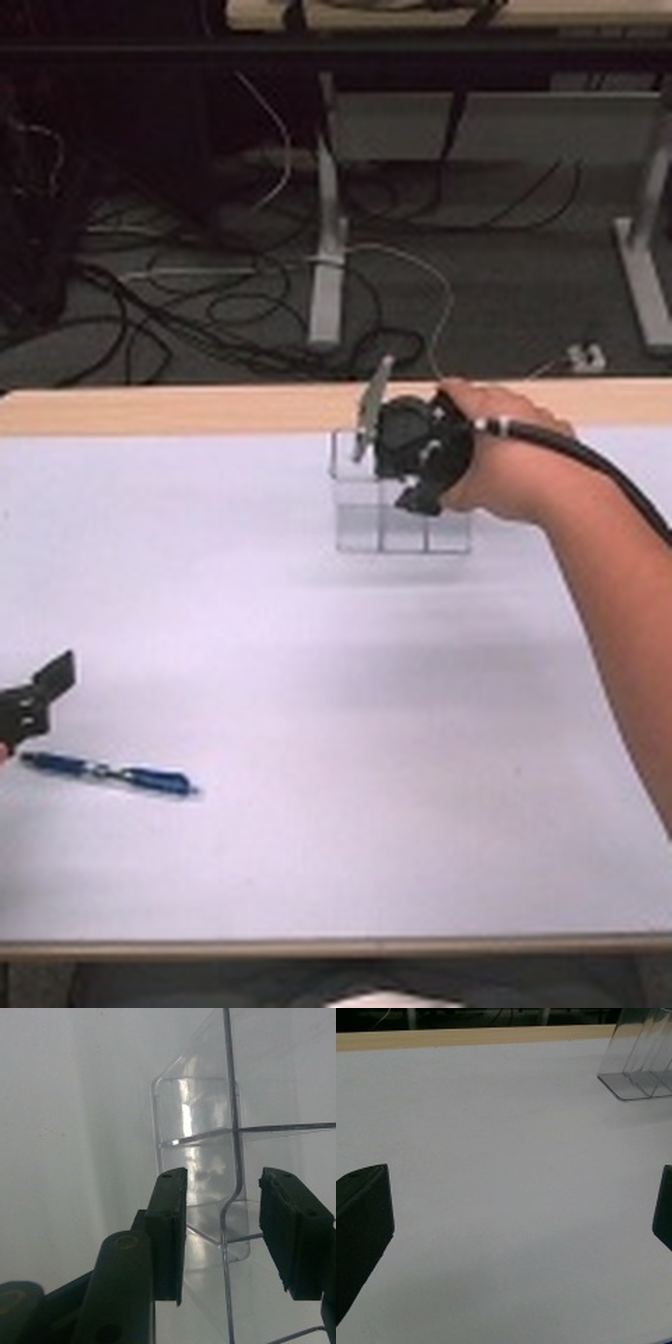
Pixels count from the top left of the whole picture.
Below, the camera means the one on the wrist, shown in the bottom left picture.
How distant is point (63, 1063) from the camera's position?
17.2 centimetres

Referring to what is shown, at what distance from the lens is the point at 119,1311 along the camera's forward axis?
0.05 m

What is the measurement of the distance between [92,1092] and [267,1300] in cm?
18.6

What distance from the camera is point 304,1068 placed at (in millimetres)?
214

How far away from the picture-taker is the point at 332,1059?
221mm

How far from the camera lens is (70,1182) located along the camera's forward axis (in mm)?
175

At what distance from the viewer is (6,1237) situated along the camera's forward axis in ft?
0.55

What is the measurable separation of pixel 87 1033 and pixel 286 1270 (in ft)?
0.53

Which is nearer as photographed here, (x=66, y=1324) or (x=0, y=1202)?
(x=66, y=1324)

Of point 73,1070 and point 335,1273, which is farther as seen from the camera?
point 73,1070

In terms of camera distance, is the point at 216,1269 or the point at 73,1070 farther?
the point at 216,1269

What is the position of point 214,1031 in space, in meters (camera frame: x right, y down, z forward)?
(0.031, -0.094, 0.194)

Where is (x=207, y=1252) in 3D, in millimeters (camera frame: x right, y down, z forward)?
(27, 50, 198)

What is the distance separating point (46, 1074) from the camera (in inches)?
6.68

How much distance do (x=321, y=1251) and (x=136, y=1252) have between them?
0.04 metres

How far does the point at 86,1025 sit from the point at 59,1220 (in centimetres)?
10.9

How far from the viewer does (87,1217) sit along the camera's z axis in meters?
0.18

